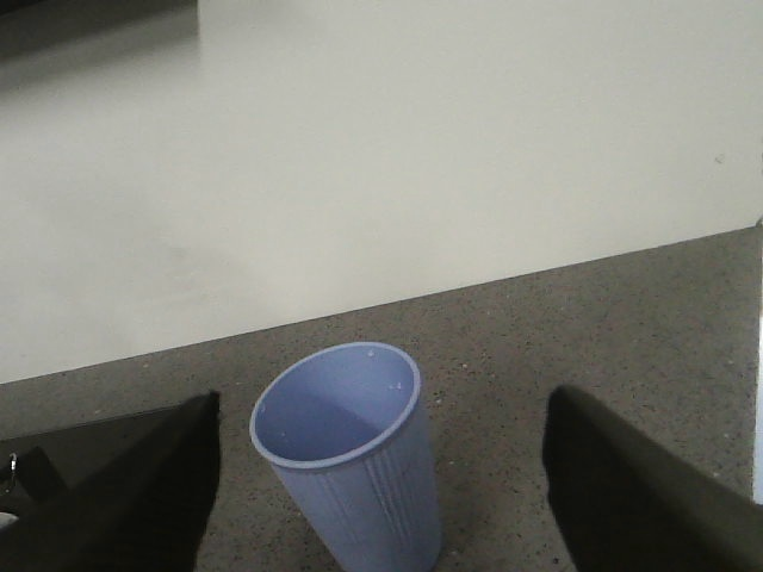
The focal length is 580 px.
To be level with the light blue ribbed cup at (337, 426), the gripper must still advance 7.1 inches.
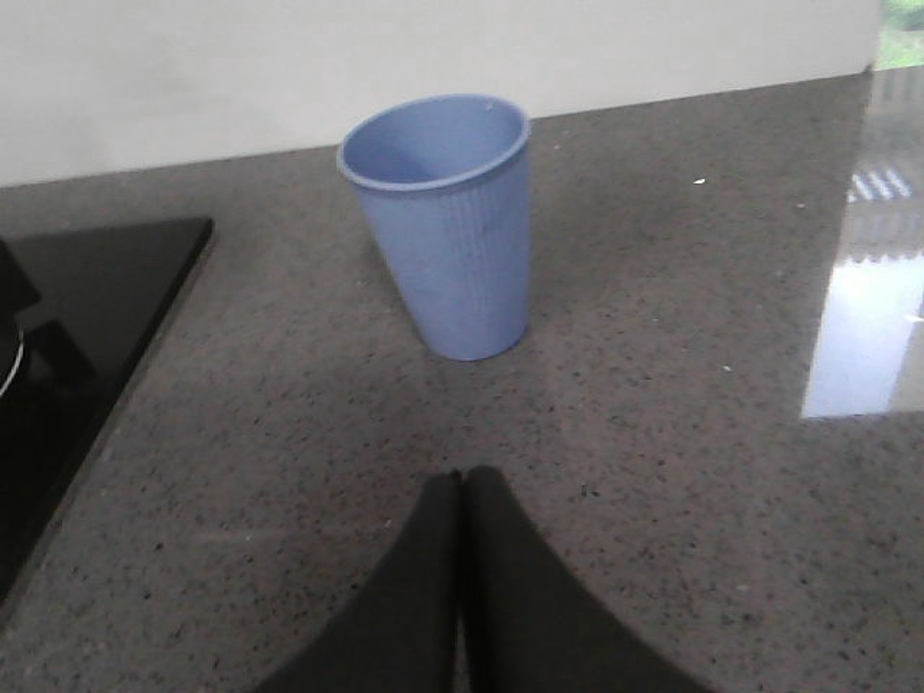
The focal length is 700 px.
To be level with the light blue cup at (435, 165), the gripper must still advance 10.0 inches.
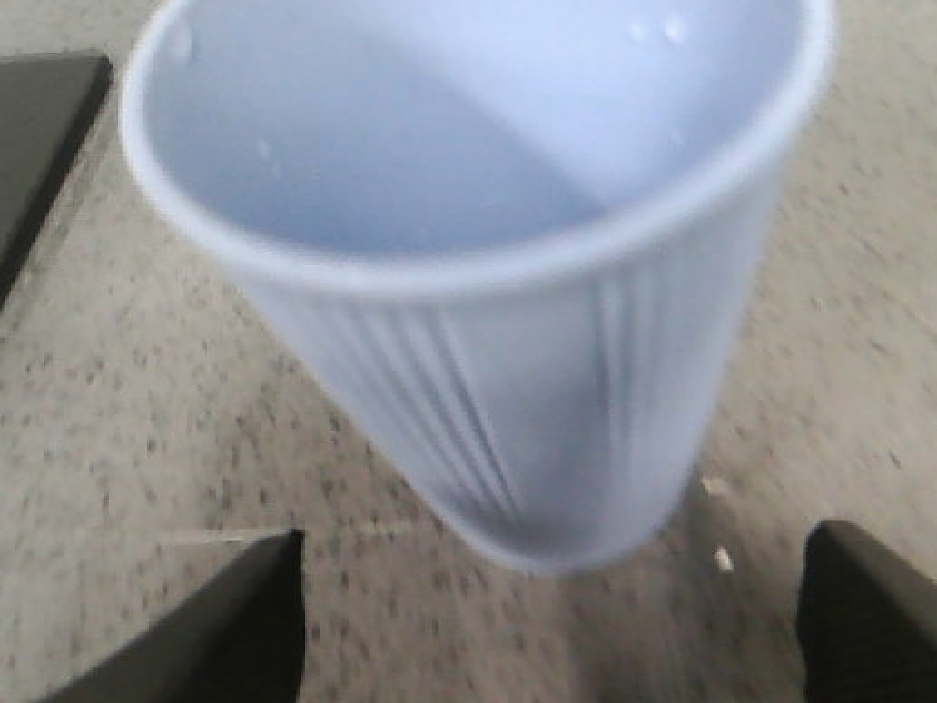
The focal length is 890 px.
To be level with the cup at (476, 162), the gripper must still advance 3.1 inches.
